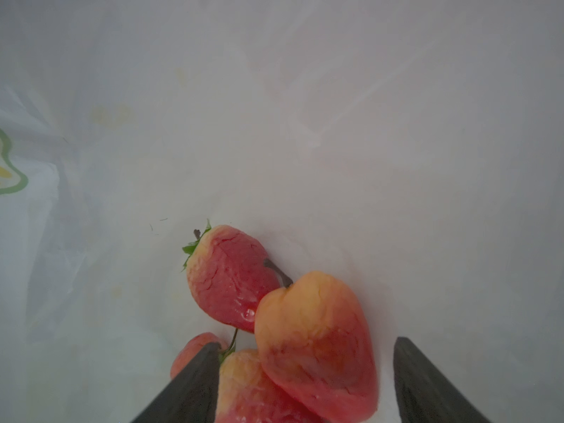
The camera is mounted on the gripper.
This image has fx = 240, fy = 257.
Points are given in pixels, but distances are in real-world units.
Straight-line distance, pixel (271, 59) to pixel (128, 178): 0.216 m.
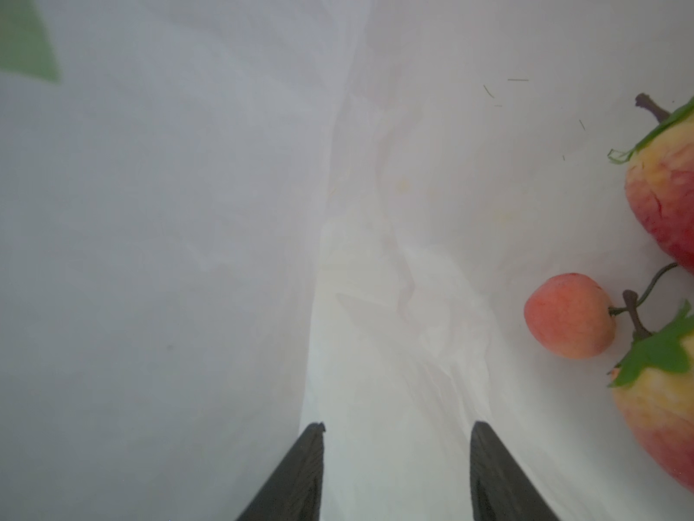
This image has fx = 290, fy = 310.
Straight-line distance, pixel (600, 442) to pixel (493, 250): 0.103 m.
